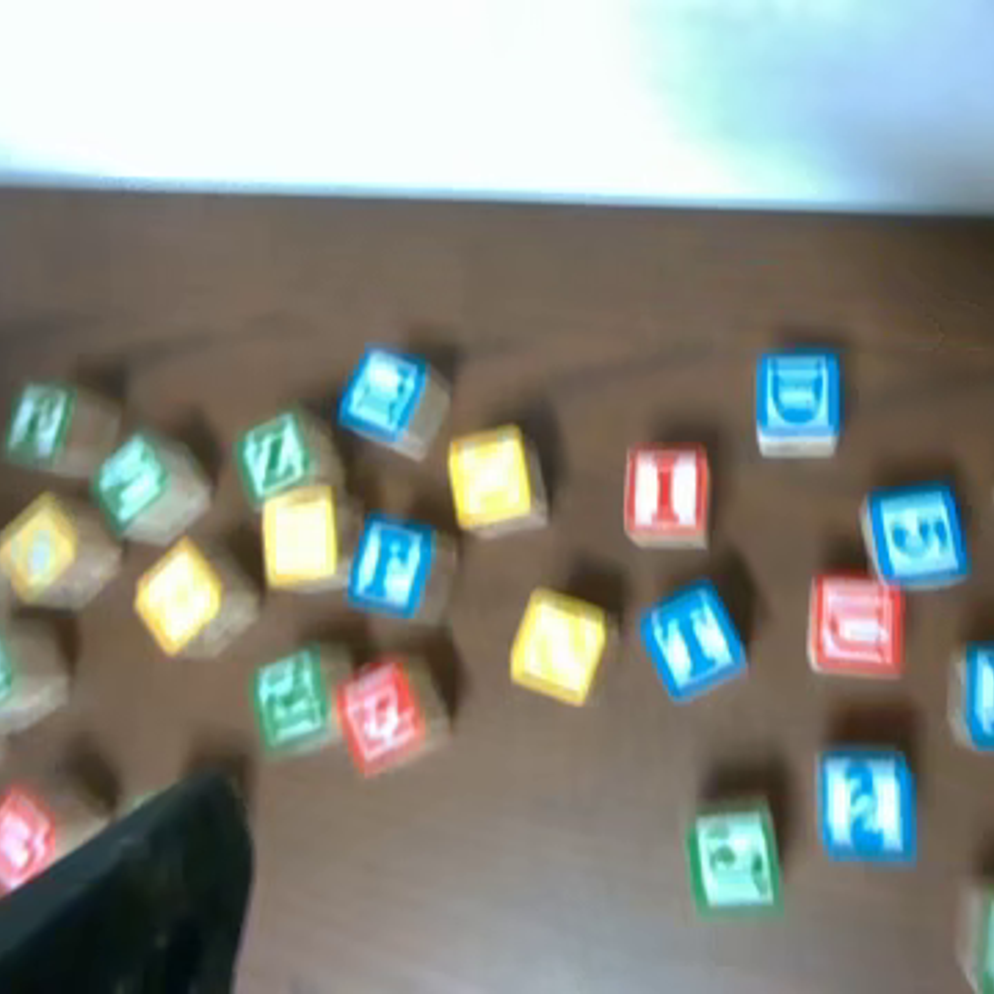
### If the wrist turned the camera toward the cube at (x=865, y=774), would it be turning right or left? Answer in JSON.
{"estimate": "right"}

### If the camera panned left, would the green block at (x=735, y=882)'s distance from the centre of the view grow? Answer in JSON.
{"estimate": "yes"}

